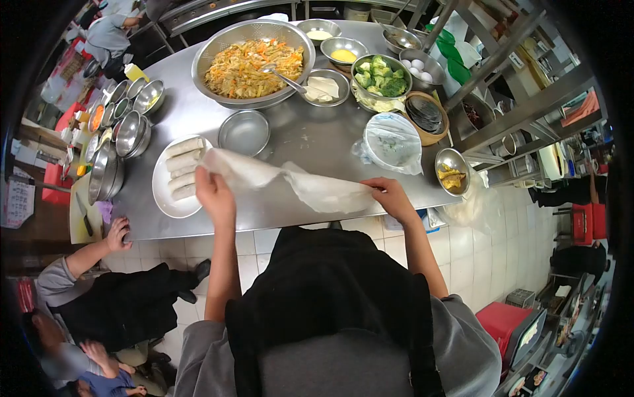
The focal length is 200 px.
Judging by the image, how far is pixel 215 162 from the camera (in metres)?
0.345

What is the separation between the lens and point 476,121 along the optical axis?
0.526 m

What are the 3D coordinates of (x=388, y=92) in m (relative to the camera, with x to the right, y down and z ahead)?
(0.201, -0.295, 0.438)

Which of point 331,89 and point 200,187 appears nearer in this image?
point 200,187

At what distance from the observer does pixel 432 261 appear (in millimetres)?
346

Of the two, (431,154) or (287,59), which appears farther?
(431,154)

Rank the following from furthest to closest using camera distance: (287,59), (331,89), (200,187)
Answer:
(331,89), (287,59), (200,187)

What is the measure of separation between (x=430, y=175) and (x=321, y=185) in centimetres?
38.5

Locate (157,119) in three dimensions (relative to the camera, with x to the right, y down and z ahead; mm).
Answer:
(-594, -339, 568)

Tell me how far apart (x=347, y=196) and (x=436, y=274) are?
0.262 metres

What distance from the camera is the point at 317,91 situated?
1.761 ft

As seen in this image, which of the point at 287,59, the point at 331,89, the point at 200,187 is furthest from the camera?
the point at 331,89

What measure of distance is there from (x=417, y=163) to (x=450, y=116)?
12.46 inches

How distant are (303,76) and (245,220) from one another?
42.0 cm

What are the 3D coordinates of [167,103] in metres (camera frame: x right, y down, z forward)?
(-0.564, -0.404, 0.573)

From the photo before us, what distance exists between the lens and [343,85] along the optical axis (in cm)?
53.7

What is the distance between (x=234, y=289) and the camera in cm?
33.9

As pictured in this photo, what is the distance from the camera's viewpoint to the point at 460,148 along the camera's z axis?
524 mm

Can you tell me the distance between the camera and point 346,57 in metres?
0.540

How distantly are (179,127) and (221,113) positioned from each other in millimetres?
167

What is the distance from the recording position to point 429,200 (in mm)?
545

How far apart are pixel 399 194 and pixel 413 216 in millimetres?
57
